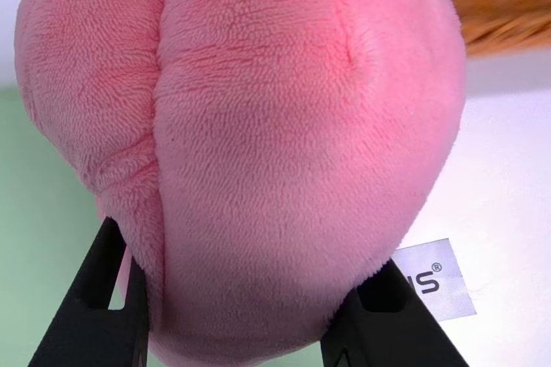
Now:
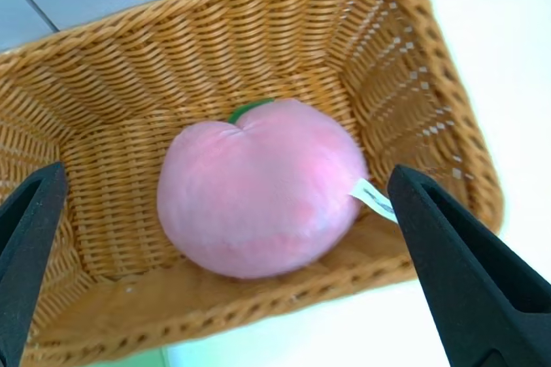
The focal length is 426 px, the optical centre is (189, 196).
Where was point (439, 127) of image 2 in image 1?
out of view
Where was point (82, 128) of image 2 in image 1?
out of view
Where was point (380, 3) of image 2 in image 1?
out of view
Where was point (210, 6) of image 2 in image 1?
out of view
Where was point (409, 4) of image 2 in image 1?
out of view
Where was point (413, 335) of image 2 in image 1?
out of view
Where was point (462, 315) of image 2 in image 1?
on the gripper
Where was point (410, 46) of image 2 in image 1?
out of view
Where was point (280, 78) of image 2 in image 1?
out of view
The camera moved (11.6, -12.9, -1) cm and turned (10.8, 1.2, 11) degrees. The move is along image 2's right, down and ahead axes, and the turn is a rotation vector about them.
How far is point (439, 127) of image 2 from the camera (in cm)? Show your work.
In image 1: out of view, so can't triangulate
Depth by eye ≈ 23.2 cm
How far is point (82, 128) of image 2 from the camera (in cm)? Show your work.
In image 1: out of view, so can't triangulate
Depth by eye ≈ 34.1 cm
